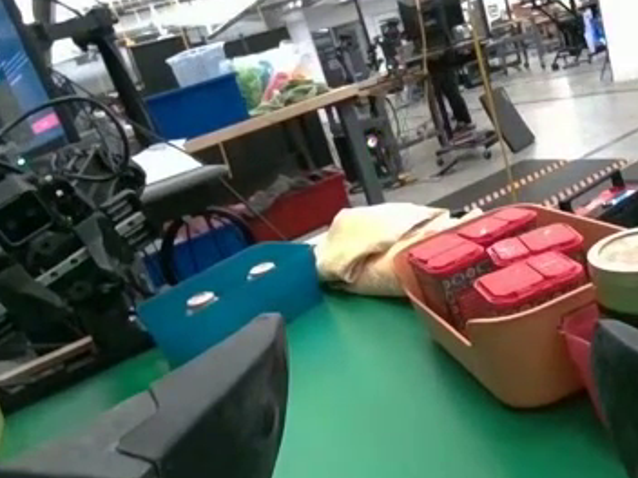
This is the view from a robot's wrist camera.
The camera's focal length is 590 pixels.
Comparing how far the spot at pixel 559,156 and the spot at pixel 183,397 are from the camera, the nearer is the spot at pixel 183,397.
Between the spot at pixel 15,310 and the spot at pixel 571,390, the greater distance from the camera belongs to the spot at pixel 15,310.
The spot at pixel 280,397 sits 0.10 metres from the camera.
